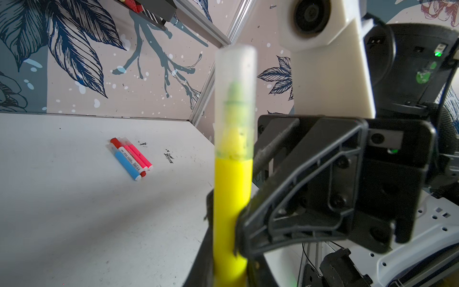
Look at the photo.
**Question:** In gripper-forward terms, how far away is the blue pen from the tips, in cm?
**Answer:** In the gripper's forward direction, the gap from the tips to the blue pen measures 27.4 cm.

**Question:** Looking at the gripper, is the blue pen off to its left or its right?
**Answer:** In the photo, the blue pen is found to the left of the gripper.

